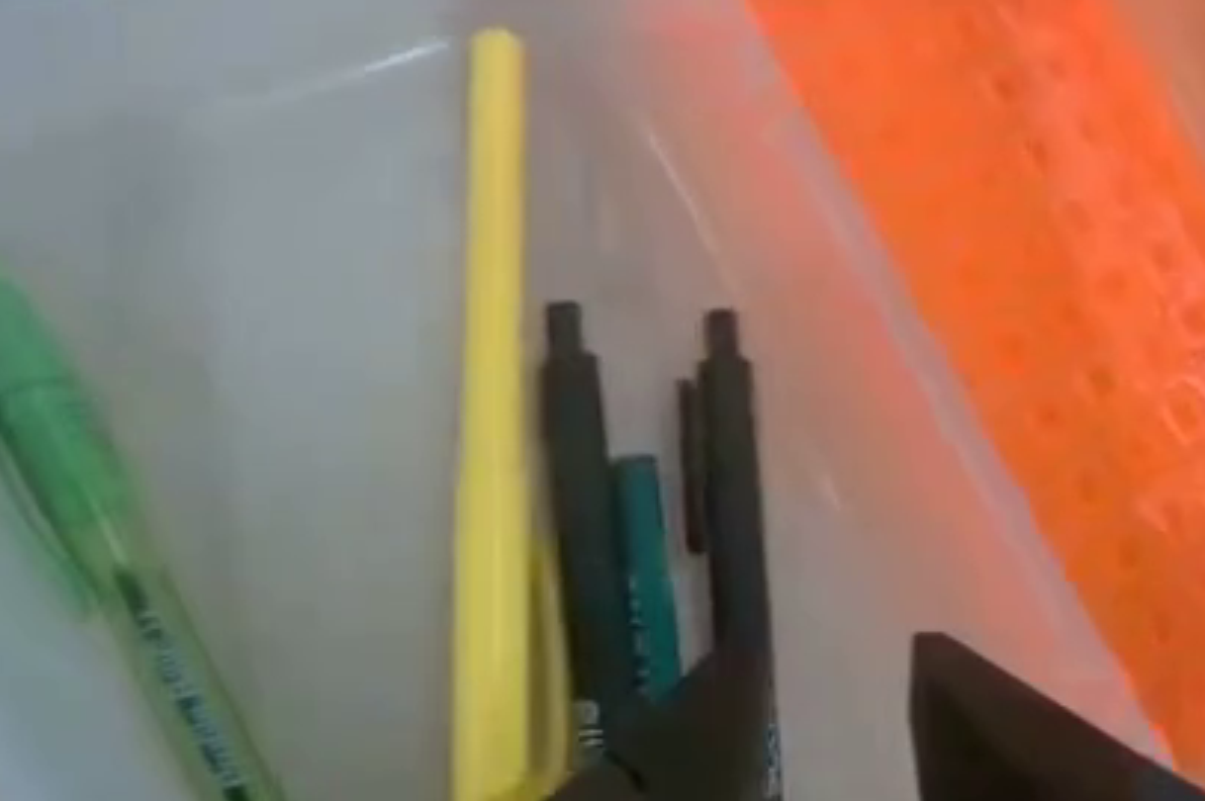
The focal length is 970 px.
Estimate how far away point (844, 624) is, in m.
0.178
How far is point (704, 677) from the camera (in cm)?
9.1
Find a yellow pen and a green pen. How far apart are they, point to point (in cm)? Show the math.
Yellow pen: at (494, 410), depth ~ 15.2 cm
Green pen: at (108, 600), depth ~ 13.5 cm
Offset across the image ~ 5.8 cm
Depth offset = 15.2 - 13.5 = 1.7 cm
Distance = sqrt(offset across the image**2 + depth offset**2) = sqrt(5.8**2 + 1.7**2) = 6.0 cm
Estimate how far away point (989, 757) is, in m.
0.079
